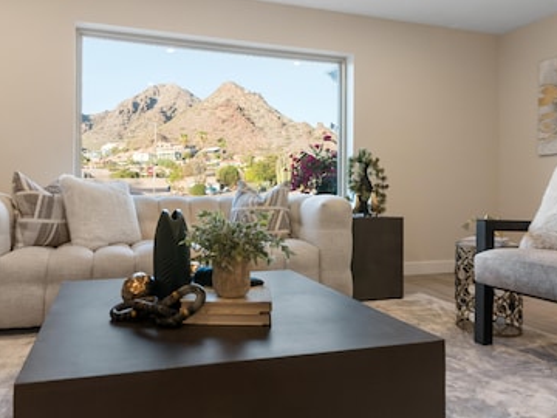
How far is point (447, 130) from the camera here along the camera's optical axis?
4470mm

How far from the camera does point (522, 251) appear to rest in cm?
211

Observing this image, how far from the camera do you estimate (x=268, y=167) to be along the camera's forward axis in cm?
398

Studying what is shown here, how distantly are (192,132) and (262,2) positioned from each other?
1.30m

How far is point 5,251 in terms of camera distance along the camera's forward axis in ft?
7.16

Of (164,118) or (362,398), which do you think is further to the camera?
(164,118)

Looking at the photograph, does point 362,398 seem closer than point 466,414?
Yes

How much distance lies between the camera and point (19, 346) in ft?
6.58

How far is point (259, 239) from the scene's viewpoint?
1.29 m

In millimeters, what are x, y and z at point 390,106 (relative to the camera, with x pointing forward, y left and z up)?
(4198, -1056, 1013)

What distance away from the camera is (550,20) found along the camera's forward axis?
4.14 meters

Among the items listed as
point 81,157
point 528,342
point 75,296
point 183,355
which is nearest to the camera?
point 183,355

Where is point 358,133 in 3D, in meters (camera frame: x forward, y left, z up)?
(4.06, -0.72, 0.72)

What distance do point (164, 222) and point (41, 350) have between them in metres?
0.50

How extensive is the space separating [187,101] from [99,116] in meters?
0.76

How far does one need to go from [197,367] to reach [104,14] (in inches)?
122

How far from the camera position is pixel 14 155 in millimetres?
2899

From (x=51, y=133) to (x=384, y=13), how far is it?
3.13 meters

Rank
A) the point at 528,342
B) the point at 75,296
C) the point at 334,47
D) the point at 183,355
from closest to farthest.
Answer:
1. the point at 183,355
2. the point at 75,296
3. the point at 528,342
4. the point at 334,47

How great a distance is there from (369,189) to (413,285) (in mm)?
916

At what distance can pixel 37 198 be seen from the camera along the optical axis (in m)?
2.41

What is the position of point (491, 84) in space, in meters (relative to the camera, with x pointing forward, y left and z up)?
(4.65, -2.19, 1.33)

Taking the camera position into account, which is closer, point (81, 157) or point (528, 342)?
point (528, 342)
